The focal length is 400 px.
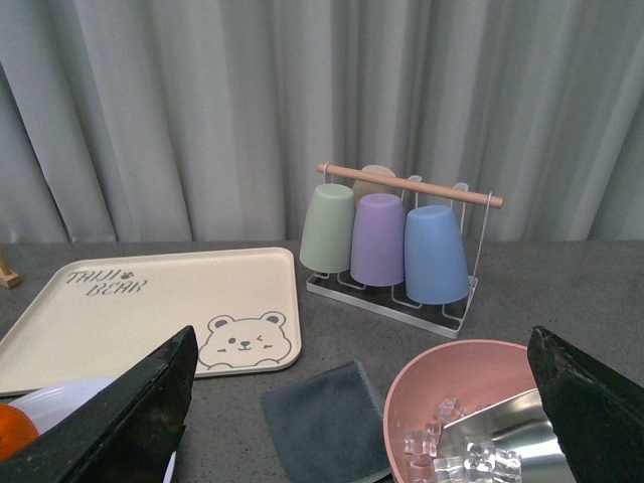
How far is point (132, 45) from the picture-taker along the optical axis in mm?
567

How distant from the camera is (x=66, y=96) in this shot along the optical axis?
61.7 cm

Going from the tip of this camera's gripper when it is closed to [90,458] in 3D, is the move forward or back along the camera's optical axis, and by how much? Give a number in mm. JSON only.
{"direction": "back", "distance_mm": 39}

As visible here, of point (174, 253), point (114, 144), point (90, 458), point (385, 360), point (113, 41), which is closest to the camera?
point (90, 458)

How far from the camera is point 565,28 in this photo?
1.881ft

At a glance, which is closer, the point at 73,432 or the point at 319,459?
the point at 73,432

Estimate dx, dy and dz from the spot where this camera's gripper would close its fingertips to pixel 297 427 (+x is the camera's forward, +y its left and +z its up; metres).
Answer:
(0.306, 0.034, -0.162)

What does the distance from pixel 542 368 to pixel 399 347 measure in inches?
16.88

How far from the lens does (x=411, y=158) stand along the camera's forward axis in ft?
2.335

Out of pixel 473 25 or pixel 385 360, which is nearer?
pixel 385 360

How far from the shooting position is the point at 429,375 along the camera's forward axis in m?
0.374

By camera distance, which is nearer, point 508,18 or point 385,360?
point 385,360

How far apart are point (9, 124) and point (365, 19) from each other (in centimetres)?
57.7

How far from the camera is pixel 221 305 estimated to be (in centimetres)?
58.3

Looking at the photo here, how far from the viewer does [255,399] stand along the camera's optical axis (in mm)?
442

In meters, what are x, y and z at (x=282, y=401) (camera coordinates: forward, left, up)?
(0.433, 0.044, -0.169)

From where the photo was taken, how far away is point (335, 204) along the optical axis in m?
0.519

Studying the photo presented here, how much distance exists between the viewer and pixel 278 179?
2.304ft

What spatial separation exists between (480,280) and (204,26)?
1.841 ft

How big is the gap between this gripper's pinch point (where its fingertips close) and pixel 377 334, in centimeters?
44.4

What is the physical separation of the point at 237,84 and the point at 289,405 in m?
0.457

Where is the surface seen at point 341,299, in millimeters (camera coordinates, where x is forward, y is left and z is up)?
(590, -27, -78)

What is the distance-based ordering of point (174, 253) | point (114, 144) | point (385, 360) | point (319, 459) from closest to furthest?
1. point (319, 459)
2. point (385, 360)
3. point (114, 144)
4. point (174, 253)

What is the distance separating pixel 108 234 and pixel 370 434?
61.1cm

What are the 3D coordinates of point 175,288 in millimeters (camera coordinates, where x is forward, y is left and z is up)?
(623, 229, -66)

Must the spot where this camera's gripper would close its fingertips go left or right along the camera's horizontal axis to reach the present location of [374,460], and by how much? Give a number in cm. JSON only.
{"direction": "right", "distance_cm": 4.0}

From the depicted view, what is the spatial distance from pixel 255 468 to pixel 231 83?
1.672 feet
